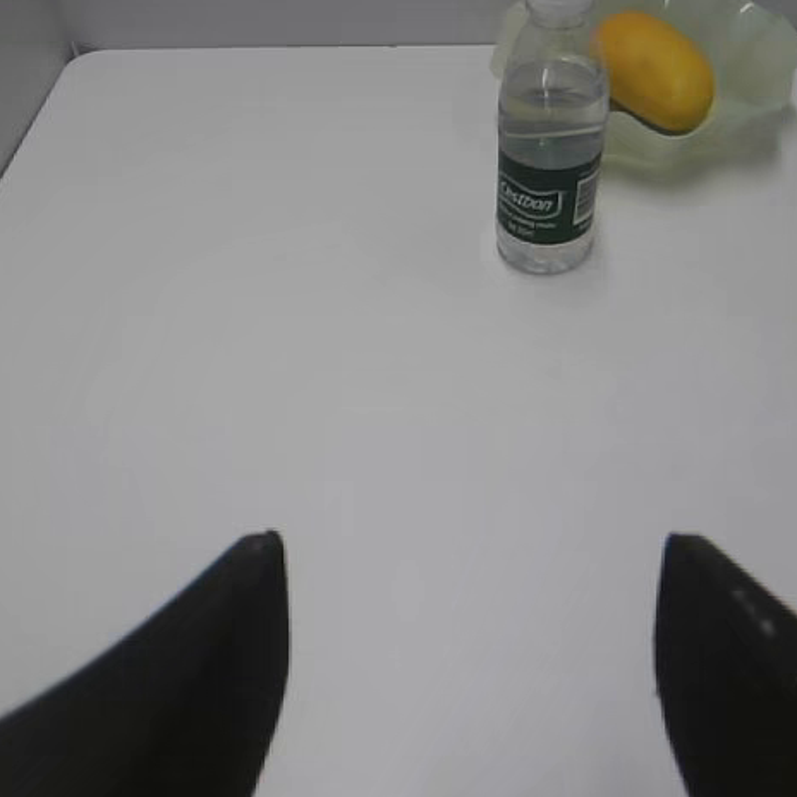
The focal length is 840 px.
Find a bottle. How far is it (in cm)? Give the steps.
Pixel: (552, 105)
Edge pixels: (498, 129), (603, 131)
Apparent size = √((603 − 498)² + (131 − 129)²) = 105 px
Real size ≈ 5.6 cm
Distance from the camera = focal length × real size / apparent size = 840 × 5.6 / 105 = 44.8 cm
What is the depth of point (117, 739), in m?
0.071
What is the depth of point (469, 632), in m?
0.361
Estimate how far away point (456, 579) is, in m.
0.377
